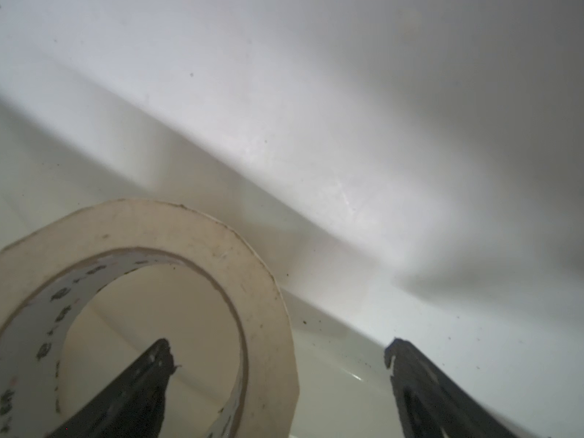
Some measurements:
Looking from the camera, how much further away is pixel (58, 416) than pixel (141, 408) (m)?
~0.023 m
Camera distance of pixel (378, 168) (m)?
~0.080 m
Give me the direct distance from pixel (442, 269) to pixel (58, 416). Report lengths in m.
~0.166 m
